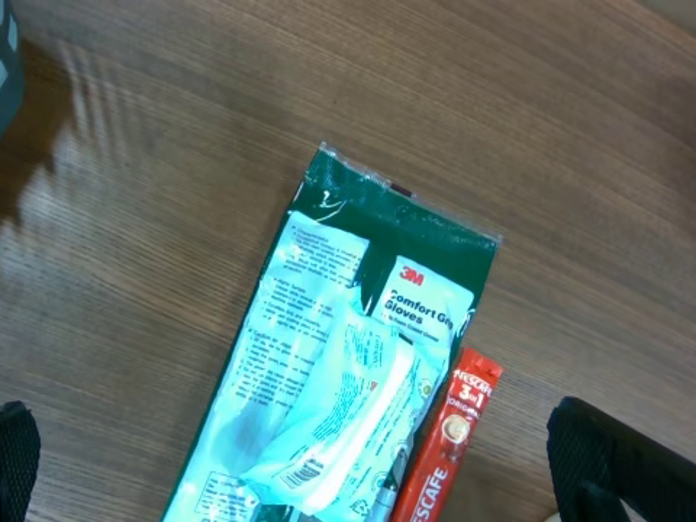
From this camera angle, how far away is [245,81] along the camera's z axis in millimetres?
304

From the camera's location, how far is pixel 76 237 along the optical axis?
0.262 metres

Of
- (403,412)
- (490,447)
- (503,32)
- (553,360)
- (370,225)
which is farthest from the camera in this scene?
(503,32)

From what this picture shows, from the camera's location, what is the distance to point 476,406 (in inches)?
12.13

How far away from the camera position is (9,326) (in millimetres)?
246

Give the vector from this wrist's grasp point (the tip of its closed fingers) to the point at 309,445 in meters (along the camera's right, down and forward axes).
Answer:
(-0.010, 0.062, 0.148)

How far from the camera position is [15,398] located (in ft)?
0.795

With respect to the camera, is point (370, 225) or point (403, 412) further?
point (370, 225)

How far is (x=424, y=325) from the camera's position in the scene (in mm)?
301

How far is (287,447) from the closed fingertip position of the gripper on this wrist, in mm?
167

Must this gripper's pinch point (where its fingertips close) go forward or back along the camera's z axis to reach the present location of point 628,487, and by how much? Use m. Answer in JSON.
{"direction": "back", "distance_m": 0.021}

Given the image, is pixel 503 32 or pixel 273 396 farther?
pixel 503 32

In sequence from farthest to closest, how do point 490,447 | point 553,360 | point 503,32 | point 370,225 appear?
1. point 503,32
2. point 553,360
3. point 490,447
4. point 370,225

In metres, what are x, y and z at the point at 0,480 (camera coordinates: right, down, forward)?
(-0.057, 0.036, 0.072)

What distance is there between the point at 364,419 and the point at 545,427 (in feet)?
0.509

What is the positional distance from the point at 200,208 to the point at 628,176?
324mm

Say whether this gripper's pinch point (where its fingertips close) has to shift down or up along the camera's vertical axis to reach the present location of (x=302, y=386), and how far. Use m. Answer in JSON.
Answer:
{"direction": "down", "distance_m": 0.038}

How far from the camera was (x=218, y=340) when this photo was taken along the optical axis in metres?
0.278

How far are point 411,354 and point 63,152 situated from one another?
23.6 centimetres

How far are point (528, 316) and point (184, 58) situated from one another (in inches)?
11.43

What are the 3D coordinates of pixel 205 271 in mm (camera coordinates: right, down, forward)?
(-88, 7, 281)

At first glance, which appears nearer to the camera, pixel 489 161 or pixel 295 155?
pixel 295 155

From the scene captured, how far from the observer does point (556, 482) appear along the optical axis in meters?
0.094

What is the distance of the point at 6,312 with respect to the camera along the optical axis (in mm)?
246

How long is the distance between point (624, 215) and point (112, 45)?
38.3 centimetres

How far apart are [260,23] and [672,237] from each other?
1.144 ft

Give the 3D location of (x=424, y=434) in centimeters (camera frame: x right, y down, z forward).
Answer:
(4.6, 10.7, 29.6)
